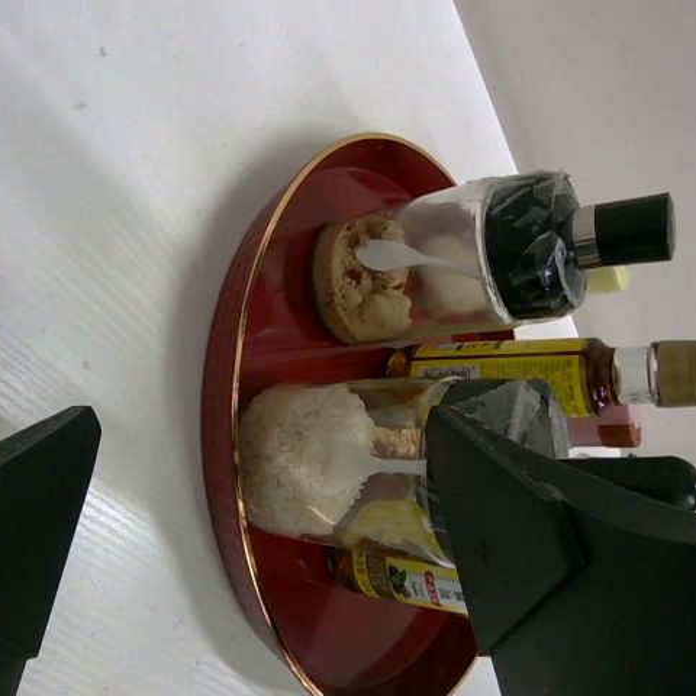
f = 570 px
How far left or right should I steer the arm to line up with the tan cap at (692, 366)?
right 17.4 centimeters
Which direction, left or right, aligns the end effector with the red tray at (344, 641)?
right
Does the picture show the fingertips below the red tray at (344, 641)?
no
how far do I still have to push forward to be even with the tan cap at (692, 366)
6.0 centimeters
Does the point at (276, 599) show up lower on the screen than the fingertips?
yes
